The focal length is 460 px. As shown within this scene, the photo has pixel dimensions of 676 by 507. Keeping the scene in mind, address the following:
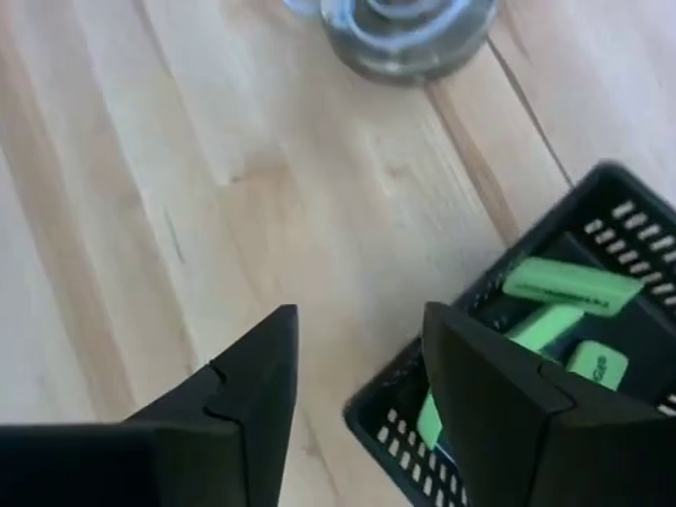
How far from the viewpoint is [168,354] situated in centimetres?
26.1

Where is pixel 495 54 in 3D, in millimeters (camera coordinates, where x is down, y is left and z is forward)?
(-111, -87, 256)

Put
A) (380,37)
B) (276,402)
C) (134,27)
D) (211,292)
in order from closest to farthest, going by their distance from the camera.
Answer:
(276,402) → (380,37) → (211,292) → (134,27)

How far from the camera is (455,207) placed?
0.815 ft

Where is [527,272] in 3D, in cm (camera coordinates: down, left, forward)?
(0.9, -8.8, 21.6)

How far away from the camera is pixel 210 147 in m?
0.273

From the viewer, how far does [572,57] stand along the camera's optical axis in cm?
25.0

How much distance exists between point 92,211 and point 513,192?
0.810 feet

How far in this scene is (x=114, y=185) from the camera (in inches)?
10.98

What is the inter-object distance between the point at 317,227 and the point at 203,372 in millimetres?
190

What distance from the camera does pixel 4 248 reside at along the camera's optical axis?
0.929ft

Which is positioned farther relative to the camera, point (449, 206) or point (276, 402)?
point (449, 206)

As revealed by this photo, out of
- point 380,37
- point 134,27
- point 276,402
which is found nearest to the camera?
point 276,402

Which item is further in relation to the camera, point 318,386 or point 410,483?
point 318,386

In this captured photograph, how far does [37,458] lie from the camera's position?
0.115 ft

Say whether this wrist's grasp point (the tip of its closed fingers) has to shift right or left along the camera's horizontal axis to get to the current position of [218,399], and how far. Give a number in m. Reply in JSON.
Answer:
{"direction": "left", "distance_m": 0.024}

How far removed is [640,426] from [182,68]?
0.299 metres

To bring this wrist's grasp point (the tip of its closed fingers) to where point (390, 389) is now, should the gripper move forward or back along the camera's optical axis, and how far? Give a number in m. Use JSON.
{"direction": "forward", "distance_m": 0.097}

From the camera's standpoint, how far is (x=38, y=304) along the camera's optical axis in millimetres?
275

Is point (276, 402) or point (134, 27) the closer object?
point (276, 402)

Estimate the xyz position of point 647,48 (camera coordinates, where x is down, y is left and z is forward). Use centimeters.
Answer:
(-10.9, -16.4, 24.5)

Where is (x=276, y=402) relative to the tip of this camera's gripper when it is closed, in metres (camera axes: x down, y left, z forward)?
(0.008, 0.018, -0.031)

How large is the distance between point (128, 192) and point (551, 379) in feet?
0.879

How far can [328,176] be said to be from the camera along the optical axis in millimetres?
261

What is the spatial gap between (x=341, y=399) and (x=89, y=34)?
0.922ft

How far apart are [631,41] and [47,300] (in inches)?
14.38

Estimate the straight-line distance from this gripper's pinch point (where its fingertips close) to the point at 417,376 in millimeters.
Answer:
125
